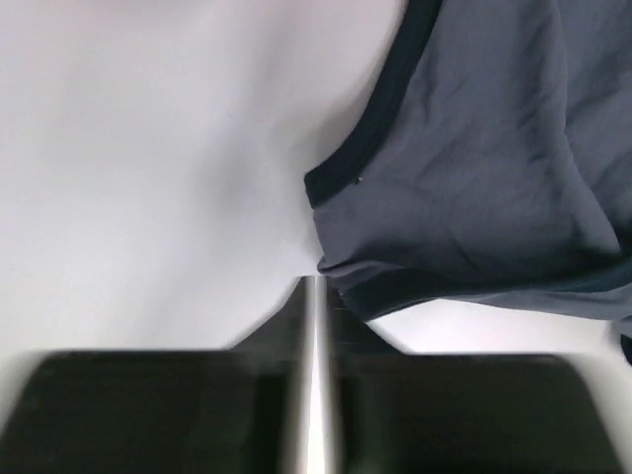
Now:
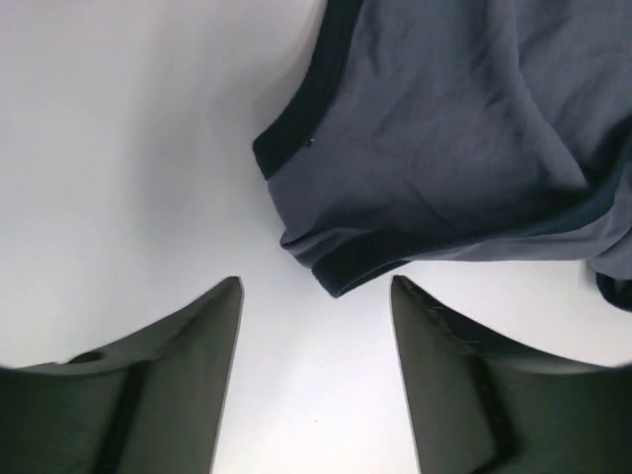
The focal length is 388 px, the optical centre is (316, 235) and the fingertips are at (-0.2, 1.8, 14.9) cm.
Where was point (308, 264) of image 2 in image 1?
[342, 289]
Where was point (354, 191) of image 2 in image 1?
[392, 228]
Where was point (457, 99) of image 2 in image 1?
[501, 152]
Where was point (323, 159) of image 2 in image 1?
[367, 197]
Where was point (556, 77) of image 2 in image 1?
[601, 142]
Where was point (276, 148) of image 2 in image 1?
[326, 183]
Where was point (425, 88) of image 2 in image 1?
[471, 138]
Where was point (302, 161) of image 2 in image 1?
[348, 197]
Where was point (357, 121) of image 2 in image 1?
[404, 165]
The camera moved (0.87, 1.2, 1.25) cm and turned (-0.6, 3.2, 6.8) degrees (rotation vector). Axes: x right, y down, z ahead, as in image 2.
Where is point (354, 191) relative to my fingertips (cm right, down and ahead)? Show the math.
Match in image 1: (392, 228)
Lens distortion: small
Without the rotation = (392, 228) rotated by (0.6, -3.2, -6.8) degrees = (368, 216)
Disparity in y = 216 − 191 = 25 px
Pixels from centre = 216 − 235 = -19 px
Depth = (focal length × move down − pixels from centre × move ahead) ÷ disparity = (388 × 1.2 − (-19) × 1.25) ÷ 25 = (465.6 − (-23.75)) ÷ 25 = 489.35 ÷ 25 = 19.6 cm
Right of the camera = (x − centre x) × depth ÷ focal length = (354 − 316) × 19.6 ÷ 388 = 1.9 cm
Down from the camera = (y − centre y) × depth ÷ focal length = (191 − 235) × 19.6 ÷ 388 = -2.2 cm
Offset = (right, down, depth) − fingertips = (1.9, -2.2, 19.6) − (-0.2, 1.8, 14.9) = (2.1, -4.0, 4.7) cm
Between the fingers? no
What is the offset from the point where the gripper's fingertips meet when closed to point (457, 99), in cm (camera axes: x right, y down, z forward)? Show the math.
Match in image 1: (501, 152)
Lens distortion: small
Without the rotation = (501, 152) rotated by (0.6, -3.2, -6.8) degrees = (465, 130)
Disparity in y = 130 − 99 = 31 px
Pixels from centre = 130 − 235 = -105 px
Depth = (focal length × move down − pixels from centre × move ahead) ÷ disparity = (388 × 1.2 − (-105) × 1.25) ÷ 31 = (465.6 − (-131.25)) ÷ 31 = 596.85 ÷ 31 = 19.3 cm
Right of the camera = (x − centre x) × depth ÷ focal length = (457 − 316) × 19.3 ÷ 388 = 7.0 cm
Down from the camera = (y − centre y) × depth ÷ focal length = (99 − 235) × 19.3 ÷ 388 = -6.8 cm
Offset = (right, down, depth) − fingertips = (7.0, -6.8, 19.3) − (-0.2, 1.8, 14.9) = (7.2, -8.6, 4.4) cm
Between the fingers? no
